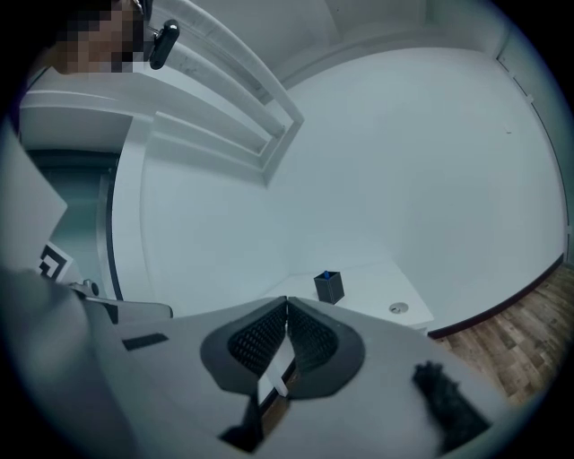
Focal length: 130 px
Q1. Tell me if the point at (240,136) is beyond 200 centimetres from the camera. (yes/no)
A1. No

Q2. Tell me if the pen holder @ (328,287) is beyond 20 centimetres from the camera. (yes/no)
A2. Yes

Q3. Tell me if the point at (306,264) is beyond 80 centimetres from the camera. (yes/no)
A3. Yes

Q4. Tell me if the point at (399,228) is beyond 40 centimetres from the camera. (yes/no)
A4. Yes

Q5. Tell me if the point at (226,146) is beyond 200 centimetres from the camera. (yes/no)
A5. No

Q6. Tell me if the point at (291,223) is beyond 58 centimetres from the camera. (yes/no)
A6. Yes

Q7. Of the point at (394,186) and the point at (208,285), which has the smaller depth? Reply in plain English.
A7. The point at (394,186) and the point at (208,285) differ in depth, and the closer of them is the point at (208,285).

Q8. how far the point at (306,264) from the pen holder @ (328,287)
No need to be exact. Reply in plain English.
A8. The Euclidean distance from the point at (306,264) to the pen holder @ (328,287) measures 53 centimetres.

